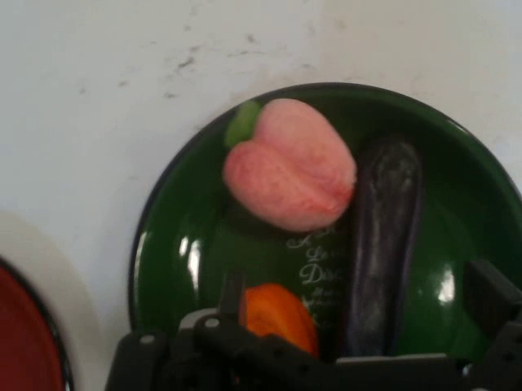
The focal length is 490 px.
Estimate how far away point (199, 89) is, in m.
0.344
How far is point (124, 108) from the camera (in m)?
0.348
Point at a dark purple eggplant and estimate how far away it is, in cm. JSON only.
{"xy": [388, 187], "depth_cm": 26.9}
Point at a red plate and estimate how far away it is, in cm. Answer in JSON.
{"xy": [29, 352], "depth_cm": 30.9}
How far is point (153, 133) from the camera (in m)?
0.340
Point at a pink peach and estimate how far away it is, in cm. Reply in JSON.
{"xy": [290, 174], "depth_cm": 25.7}
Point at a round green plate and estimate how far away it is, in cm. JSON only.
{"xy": [196, 234], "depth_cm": 31.1}
